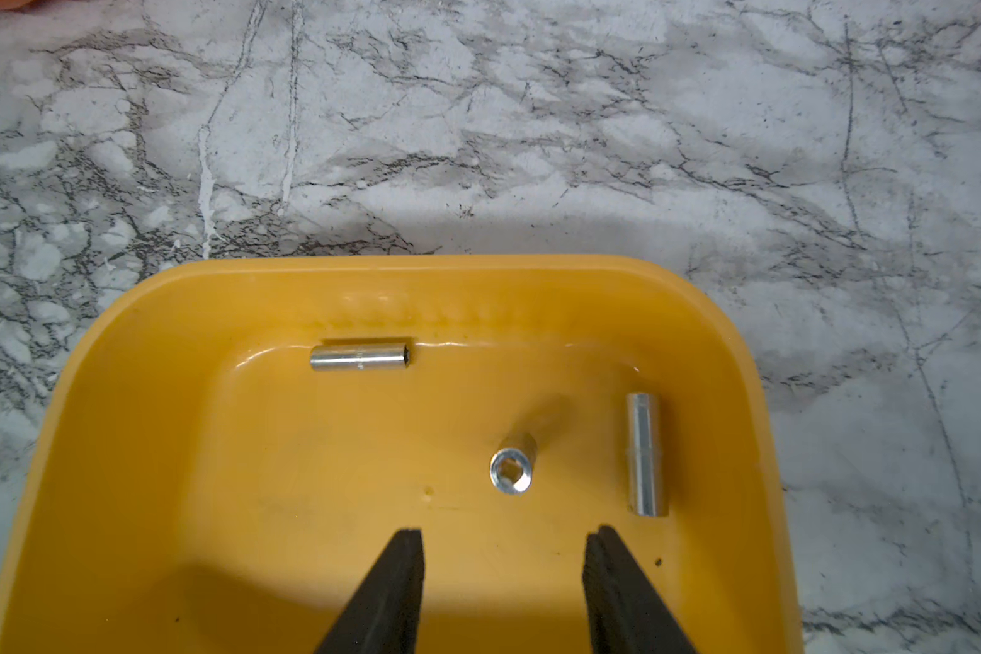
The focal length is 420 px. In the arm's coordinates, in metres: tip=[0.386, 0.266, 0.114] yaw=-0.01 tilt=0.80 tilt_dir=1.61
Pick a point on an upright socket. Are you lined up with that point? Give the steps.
Upright socket: at (516, 464)
Spot straight below the gripper: (518, 519)
Error right in the picture ≈ 0.000 m
Error up in the picture ≈ 0.022 m
Picture right, in the arm's axes = (cos(yaw), sin(yaw)) = (cos(-0.01), sin(-0.01)) = (1.000, -0.010)
Picture up, in the arm's axes = (-sin(yaw), cos(yaw)) = (0.010, 1.000)
Move = error right * picture right + error up * picture up = 0.000 * (1.000, -0.010) + 0.022 * (0.010, 1.000) = (0.000, 0.022) m
New position = tip + move = (0.386, 0.266) + (0.000, 0.022) = (0.386, 0.288) m
Length of the move = sqrt(0.000^2 + 0.022^2) = 0.022 m
Lined up (within 0.02 m)? 0.022 >= 0.02, so no
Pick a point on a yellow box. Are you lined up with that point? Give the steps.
Yellow box: at (111, 368)
Spot straight below the gripper: (518, 519)
Error right in the picture ≈ -0.152 m
Error up in the picture ≈ 0.051 m
Picture right, in the arm's axes = (cos(yaw), sin(yaw)) = (cos(-0.01), sin(-0.01)) = (1.000, -0.010)
Picture up, in the arm's axes = (-sin(yaw), cos(yaw)) = (0.010, 1.000)
Move = error right * picture right + error up * picture up = -0.152 * (1.000, -0.010) + 0.051 * (0.010, 1.000) = (-0.151, 0.053) m
New position = tip + move = (0.386, 0.266) + (-0.151, 0.053) = (0.235, 0.319) m
Length of the move = sqrt((-0.151)^2 + 0.053^2) = 0.160 m
Lined up (within 0.02 m)? 0.160 >= 0.02, so no
